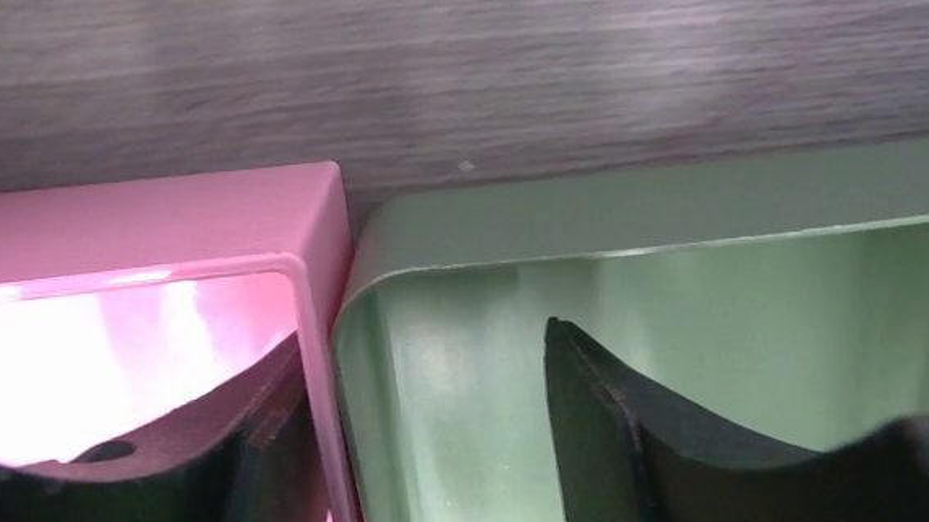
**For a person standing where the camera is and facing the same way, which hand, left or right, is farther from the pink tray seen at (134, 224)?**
Right.

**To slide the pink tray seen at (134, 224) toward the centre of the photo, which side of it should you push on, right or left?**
Left.

